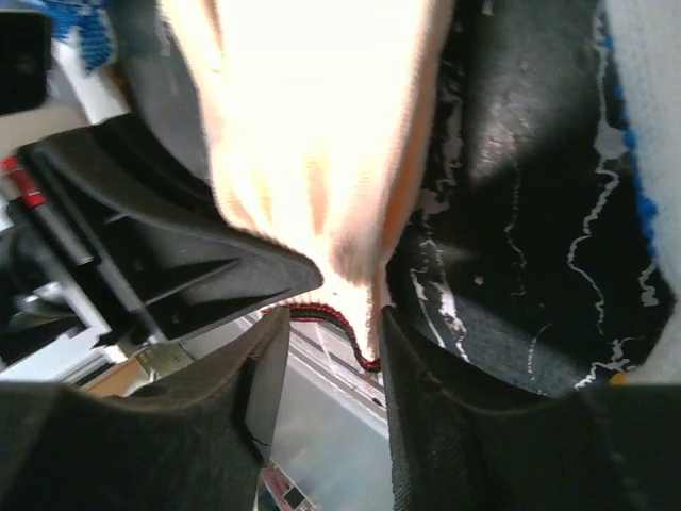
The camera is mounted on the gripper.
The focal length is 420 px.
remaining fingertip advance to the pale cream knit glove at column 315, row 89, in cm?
I'd say 3.6 centimeters.

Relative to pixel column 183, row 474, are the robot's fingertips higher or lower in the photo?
In the photo, the robot's fingertips appear higher than pixel column 183, row 474.

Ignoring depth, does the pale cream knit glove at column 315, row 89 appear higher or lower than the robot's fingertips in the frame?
In the frame, the pale cream knit glove at column 315, row 89 appears higher than the robot's fingertips.

